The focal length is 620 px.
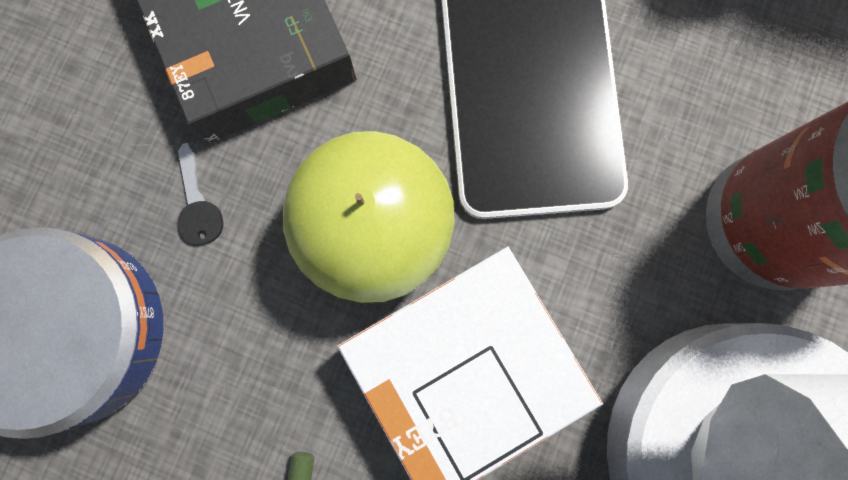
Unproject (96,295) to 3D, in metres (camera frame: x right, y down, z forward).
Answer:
(-0.132, 0.022, 0.249)

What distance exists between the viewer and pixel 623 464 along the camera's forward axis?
247mm

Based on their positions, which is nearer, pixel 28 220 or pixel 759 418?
pixel 759 418

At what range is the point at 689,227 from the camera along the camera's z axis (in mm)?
287

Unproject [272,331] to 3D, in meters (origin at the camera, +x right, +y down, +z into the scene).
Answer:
(-0.069, 0.042, 0.282)

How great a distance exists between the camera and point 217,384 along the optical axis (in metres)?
0.279

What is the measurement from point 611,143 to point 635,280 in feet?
0.210

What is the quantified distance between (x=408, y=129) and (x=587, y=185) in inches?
3.44

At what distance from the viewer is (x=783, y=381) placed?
0.155m

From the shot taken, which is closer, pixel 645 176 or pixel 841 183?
pixel 841 183

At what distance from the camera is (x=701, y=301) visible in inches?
11.12

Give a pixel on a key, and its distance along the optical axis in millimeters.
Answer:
[197, 206], 287 millimeters

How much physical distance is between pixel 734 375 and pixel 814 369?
0.032 metres

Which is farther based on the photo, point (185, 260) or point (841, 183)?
point (185, 260)

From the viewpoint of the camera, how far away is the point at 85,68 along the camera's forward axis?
29.9cm

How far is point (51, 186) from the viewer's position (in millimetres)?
291

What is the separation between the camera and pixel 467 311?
0.253m

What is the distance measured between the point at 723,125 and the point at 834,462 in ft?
0.646
